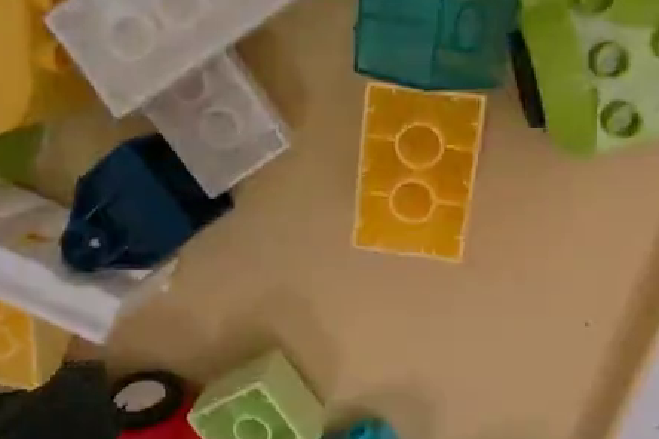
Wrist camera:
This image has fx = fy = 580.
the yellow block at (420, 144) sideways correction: 0.6cm to the right.
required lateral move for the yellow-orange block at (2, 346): Left.
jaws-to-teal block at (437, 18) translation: 1.1cm to the right, 4.3cm up, 8.8cm forward.
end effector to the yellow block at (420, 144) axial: 7.8cm.
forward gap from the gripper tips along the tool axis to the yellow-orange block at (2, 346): 8.2cm.
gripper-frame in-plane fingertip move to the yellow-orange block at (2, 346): 13.6cm to the left, 6.5cm down.
